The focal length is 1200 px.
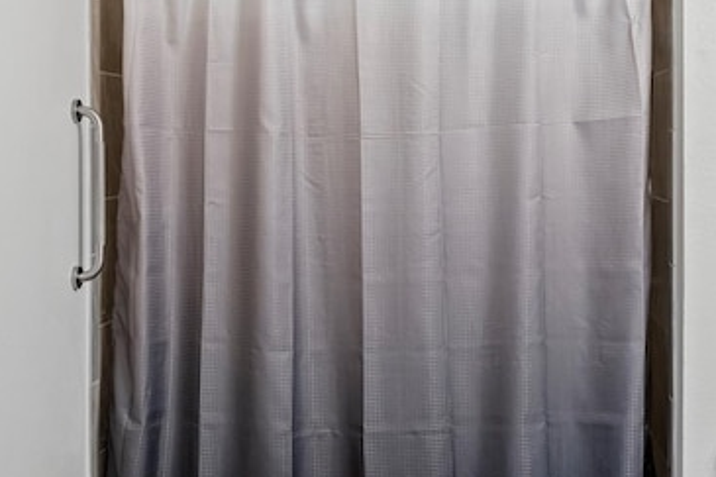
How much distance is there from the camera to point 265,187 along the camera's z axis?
9.46ft

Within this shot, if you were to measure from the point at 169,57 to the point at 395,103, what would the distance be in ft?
1.86

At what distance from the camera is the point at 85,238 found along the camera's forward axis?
2.87 m

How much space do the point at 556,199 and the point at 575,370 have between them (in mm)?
413

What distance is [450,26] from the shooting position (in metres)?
2.87

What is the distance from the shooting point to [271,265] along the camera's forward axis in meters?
2.89

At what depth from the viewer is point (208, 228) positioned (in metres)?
2.92

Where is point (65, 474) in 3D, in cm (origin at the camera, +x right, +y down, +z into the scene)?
(-69, 56, 284)

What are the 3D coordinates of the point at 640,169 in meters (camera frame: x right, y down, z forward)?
(0.66, -0.16, 2.79)

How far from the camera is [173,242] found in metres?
2.97

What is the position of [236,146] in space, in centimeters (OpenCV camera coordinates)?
(-30, -22, 293)

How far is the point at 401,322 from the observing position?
2906 millimetres

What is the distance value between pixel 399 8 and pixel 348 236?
0.56 metres

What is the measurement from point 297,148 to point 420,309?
0.49 metres

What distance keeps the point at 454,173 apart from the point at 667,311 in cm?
61

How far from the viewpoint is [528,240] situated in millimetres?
2837

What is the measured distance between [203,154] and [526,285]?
0.85 metres

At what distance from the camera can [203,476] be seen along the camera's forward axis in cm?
295
